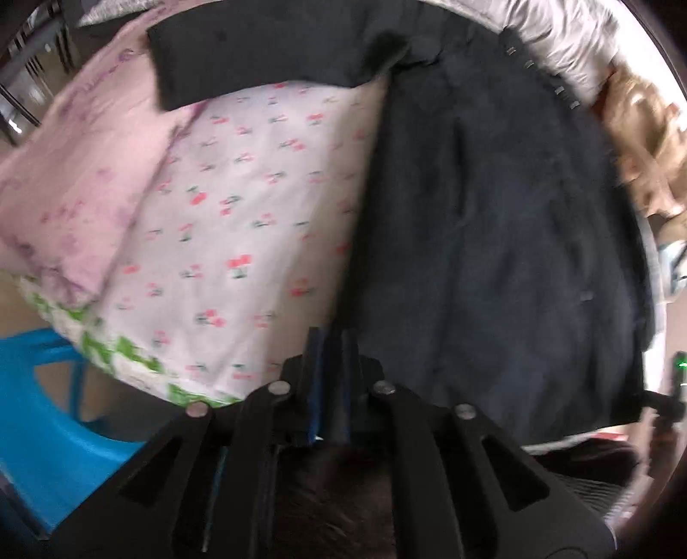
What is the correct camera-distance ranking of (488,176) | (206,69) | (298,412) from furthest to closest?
(488,176)
(206,69)
(298,412)

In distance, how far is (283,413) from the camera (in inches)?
2.74

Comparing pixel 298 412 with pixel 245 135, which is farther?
pixel 245 135

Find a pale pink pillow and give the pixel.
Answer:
(82, 194)

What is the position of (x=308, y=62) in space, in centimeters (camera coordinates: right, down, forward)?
(-2.4, -20.2, 19.2)

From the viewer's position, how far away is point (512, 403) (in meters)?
0.147

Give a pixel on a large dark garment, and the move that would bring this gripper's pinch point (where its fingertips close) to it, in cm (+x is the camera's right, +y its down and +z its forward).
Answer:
(494, 241), offset (12.6, -6.0, 4.8)

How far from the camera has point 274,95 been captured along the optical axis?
20.4cm

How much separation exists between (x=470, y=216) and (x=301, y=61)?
0.674ft

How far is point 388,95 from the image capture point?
0.737 ft

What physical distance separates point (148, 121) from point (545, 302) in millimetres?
351

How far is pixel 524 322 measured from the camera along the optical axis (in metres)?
0.161

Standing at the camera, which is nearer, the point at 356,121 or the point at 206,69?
the point at 206,69

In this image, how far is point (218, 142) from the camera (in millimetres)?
183

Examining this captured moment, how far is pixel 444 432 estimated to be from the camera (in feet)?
0.207

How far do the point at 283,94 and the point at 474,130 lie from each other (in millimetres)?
198

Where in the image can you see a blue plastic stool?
(47,434)

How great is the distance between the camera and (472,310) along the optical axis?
16.0 cm

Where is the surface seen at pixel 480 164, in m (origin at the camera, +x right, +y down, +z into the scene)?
(0.135, -0.101, 0.202)

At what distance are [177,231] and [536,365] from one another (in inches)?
11.50
